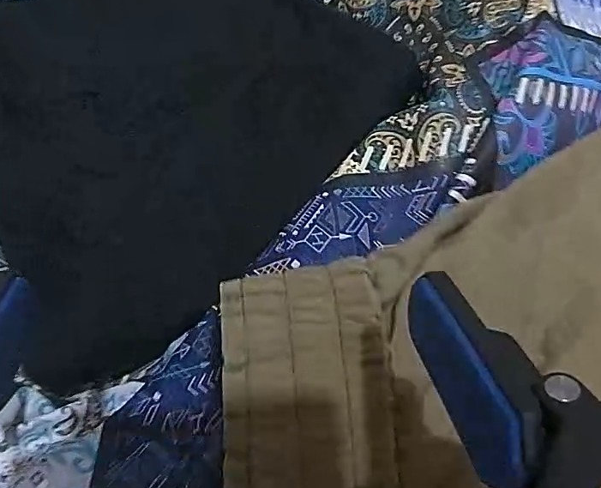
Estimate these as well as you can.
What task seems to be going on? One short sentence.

The gripper seems to be picking up or sorting clothes.

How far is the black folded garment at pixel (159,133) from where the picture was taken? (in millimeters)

Somewhere near 290 millimeters.

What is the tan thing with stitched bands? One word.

Garment

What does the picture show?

A gripper with blue-padded fingers is over a tan garment and a black cloth item lying on a colorful patchwork-patterned fabric.

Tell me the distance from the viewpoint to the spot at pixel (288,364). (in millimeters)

Maybe 160 millimeters.

